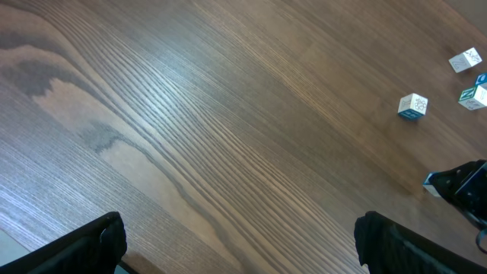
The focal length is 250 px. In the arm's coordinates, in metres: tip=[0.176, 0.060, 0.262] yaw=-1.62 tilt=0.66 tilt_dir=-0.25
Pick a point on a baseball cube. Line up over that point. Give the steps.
Baseball cube: at (413, 103)
Where the gripper would land: (214, 194)
Offset right in the picture: about 0.330 m
Offset up in the picture: about 0.152 m
Picture right, in the arm's axes = (cos(yaw), sin(yaw)) = (cos(-1.62), sin(-1.62)) = (-0.049, -0.999)
Picture up, in the arm's axes = (-sin(yaw), cos(yaw)) = (0.999, -0.049)
Move = offset right * picture right + offset up * picture up = 0.330 * (-0.049, -0.999) + 0.152 * (0.999, -0.049) = (0.136, -0.337) m
Target = tip + move = (0.176, 0.060) + (0.136, -0.337) = (0.312, -0.277) m
Distance to move = sqrt(0.136^2 + (-0.337)^2) = 0.363 m
Already lined up (within 0.02 m)? 0.363 >= 0.02, so no
